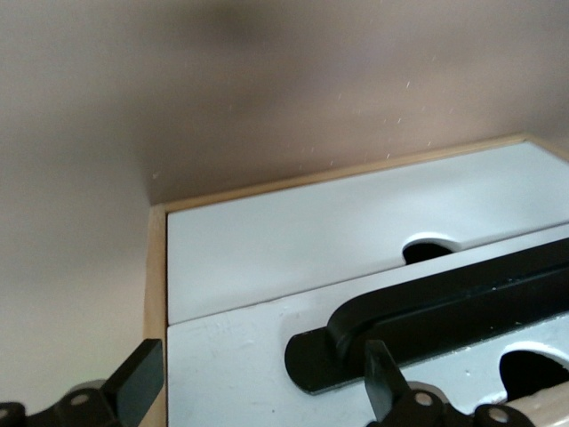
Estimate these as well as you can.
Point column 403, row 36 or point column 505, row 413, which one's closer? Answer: Point column 505, row 413.
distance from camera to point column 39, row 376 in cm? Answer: 34.7 centimetres.
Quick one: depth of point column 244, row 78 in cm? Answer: 22.6 centimetres.
